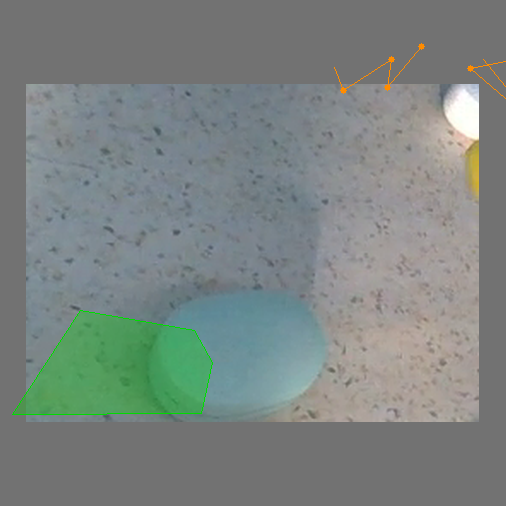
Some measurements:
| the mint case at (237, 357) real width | 60 millimetres |
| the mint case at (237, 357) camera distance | 217 millimetres |
